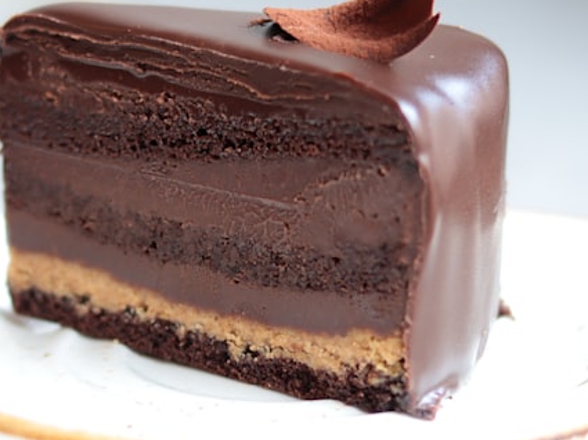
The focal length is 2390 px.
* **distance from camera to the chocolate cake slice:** 46.7 cm
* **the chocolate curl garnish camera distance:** 46.3 cm
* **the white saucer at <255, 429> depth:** 42.0 cm
